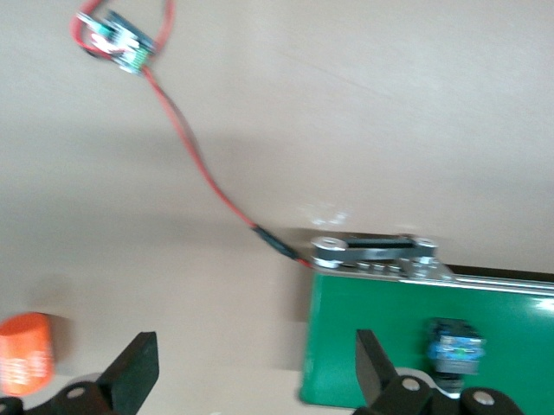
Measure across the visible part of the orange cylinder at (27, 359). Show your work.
Actual size ~ 9.3 cm
Endpoints: (27, 312), (27, 394)
Size in the image = 394 - 312 = 82 px
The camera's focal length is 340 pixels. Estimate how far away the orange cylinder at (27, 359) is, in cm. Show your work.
Depth = focal length * actual size / size in the image = 340 * 9.3 / 82 = 38.6 cm
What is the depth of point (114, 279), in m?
0.390
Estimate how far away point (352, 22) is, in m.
0.307
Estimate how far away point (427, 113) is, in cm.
32.8
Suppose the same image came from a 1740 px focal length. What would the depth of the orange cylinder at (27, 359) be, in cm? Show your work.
Depth = focal length * actual size / size in the image = 1740 * 9.3 / 82 = 197.3 cm
